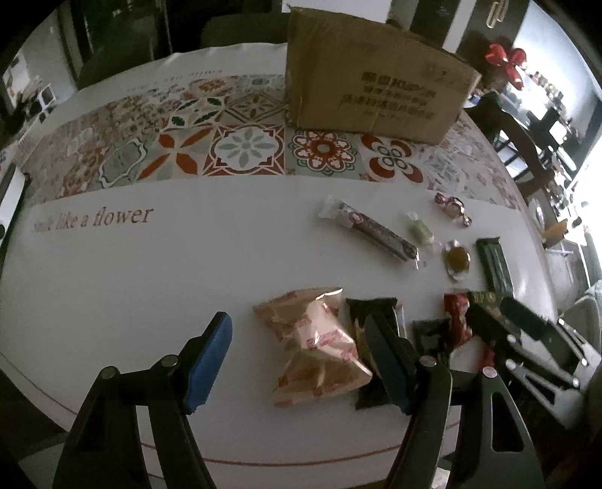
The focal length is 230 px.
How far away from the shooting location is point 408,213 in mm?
220

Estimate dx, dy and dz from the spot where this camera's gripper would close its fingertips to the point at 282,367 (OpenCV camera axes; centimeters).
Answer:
(-1.1, 4.6, 2.3)

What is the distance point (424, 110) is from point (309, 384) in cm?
32.3

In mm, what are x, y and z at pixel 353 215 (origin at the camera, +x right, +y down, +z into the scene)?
(48, -35, 192)

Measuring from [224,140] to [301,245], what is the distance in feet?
0.547

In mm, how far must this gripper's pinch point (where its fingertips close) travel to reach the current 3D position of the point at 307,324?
12

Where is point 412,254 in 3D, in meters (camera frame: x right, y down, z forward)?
(0.100, -0.002, 0.185)

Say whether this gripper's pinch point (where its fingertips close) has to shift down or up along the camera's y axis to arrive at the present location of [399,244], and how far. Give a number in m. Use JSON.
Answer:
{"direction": "up", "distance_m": 0.044}

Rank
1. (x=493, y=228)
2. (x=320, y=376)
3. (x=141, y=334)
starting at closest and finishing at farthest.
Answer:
(x=320, y=376) < (x=141, y=334) < (x=493, y=228)

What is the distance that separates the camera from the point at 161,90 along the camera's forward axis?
30.8cm

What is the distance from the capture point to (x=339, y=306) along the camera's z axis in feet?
0.573

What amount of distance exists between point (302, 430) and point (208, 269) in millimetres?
146

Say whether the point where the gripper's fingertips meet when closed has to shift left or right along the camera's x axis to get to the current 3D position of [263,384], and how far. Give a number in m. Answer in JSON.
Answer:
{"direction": "left", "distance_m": 0.025}

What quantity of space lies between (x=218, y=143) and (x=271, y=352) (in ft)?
0.761

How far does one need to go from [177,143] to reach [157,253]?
15.5 centimetres

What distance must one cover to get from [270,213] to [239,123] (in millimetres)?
153

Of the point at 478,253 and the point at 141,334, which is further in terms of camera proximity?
the point at 478,253

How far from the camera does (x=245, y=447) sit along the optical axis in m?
0.124

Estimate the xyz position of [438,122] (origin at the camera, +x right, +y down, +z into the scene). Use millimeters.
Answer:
(193, -184, 236)

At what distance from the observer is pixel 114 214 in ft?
0.626

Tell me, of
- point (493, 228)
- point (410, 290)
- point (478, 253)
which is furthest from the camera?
point (493, 228)

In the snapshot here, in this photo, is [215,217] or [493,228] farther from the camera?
[493,228]

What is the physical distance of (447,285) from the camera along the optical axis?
19.1 cm

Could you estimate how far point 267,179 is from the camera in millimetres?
221

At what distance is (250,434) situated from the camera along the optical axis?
129 millimetres

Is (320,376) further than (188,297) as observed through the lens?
No

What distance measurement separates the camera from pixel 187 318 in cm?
16.1
